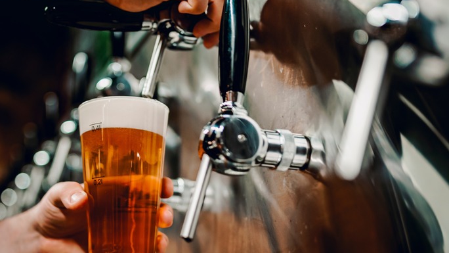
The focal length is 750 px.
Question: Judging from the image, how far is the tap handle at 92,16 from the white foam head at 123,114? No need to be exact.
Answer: My estimate is 14 cm.

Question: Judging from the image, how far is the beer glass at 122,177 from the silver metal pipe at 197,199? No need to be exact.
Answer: My estimate is 10 cm.

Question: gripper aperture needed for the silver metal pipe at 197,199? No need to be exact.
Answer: It's about 1 cm across.

